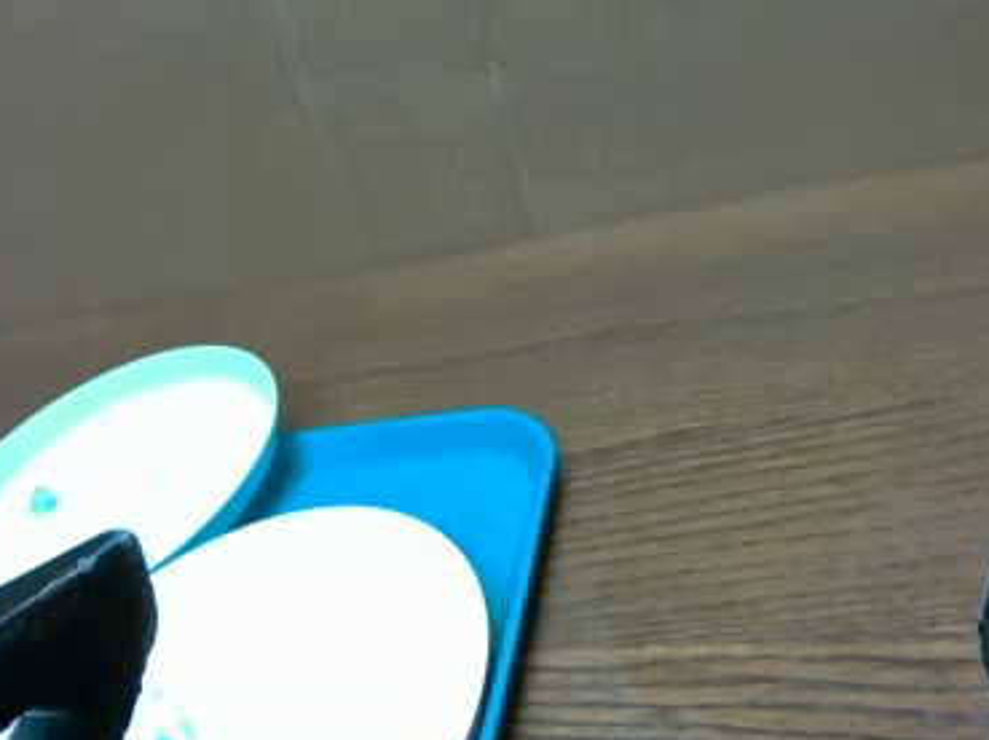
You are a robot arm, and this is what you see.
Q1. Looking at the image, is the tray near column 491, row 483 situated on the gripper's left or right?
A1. Left

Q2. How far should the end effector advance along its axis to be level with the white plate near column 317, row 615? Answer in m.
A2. About 0.184 metres

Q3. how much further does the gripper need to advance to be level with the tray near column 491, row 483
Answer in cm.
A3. About 25.2 centimetres

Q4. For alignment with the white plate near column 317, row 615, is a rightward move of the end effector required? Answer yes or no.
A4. No

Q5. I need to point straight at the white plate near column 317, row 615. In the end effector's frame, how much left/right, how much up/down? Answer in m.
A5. 0.099 metres to the left, 0.201 metres down

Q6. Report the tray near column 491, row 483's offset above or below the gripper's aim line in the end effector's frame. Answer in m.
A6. 0.189 metres down

